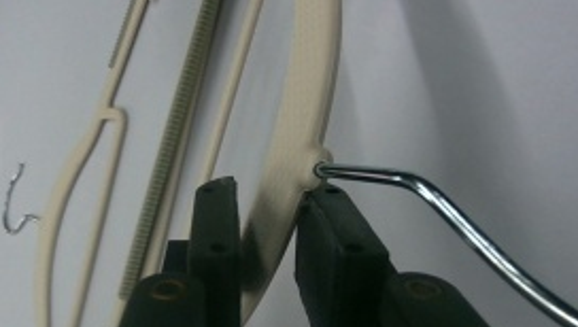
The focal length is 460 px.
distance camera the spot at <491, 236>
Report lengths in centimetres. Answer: About 12.4 centimetres from the camera.
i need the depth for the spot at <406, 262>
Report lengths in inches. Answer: I'd estimate 5.3 inches.
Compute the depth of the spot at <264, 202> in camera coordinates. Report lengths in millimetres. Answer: The camera is 104 millimetres from the spot at <264, 202>.
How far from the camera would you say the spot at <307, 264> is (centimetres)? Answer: I'd say 9.4 centimetres.
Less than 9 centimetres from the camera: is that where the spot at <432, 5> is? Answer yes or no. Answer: No
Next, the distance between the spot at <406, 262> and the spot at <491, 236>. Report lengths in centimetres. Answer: I get 2.3 centimetres.
